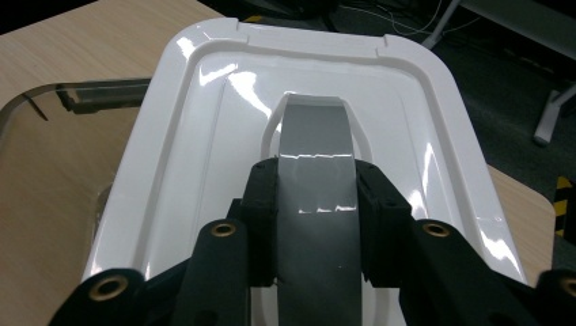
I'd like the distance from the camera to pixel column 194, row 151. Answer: 0.128 m
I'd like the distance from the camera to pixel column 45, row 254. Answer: 0.285 m
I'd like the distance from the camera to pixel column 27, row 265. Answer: 0.278 m
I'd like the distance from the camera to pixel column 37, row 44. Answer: 0.440 m
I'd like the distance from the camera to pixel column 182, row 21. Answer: 0.529 m
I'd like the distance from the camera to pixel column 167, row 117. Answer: 0.126 m
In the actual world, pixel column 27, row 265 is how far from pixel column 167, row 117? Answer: 0.273 m
